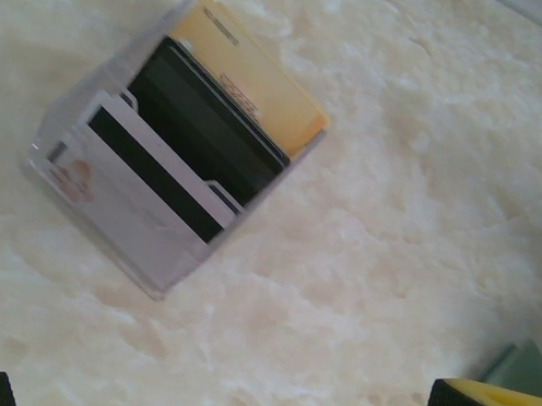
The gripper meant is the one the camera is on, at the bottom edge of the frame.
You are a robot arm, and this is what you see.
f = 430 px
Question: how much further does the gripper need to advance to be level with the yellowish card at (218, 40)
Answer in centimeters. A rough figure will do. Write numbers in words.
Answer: Eighteen centimetres

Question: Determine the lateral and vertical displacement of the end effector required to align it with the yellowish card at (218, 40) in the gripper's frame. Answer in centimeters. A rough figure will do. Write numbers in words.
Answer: Left: zero centimetres, up: seven centimetres

